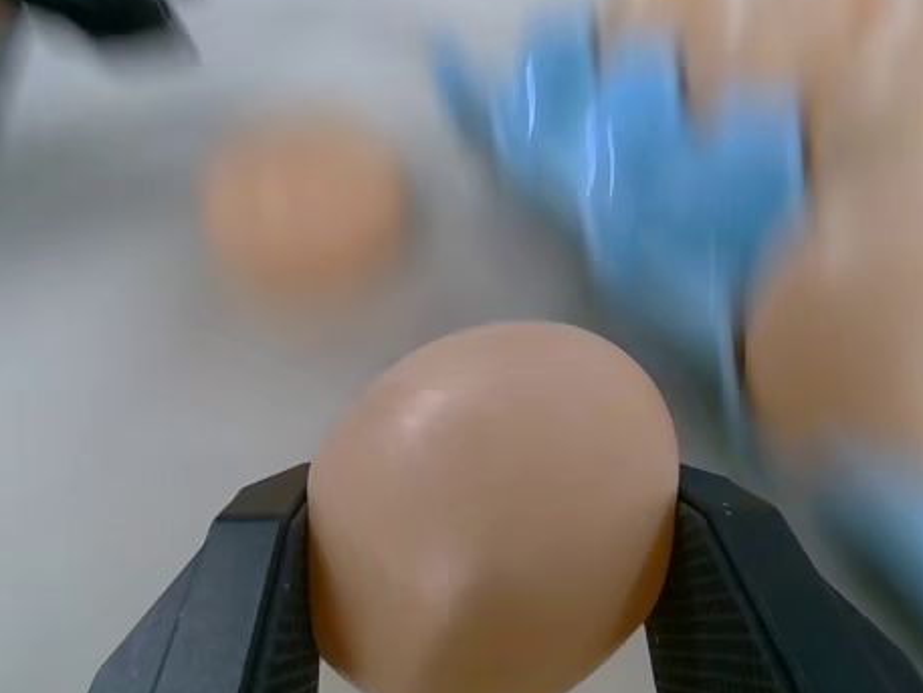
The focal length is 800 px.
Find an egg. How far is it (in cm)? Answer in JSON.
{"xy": [495, 483], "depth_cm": 7.3}
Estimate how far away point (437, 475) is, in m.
0.07
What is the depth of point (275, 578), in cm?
6.9
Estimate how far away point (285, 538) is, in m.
0.07
